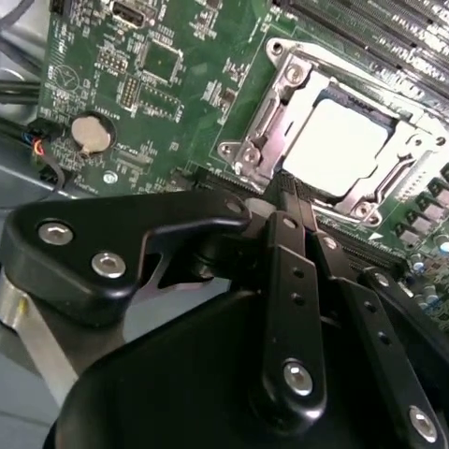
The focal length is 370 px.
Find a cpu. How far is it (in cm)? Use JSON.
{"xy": [336, 146], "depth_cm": 18.3}
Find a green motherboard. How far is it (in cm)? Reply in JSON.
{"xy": [176, 84], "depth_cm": 17.8}
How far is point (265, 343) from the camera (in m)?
0.066
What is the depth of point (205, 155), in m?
0.199
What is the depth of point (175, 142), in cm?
19.6
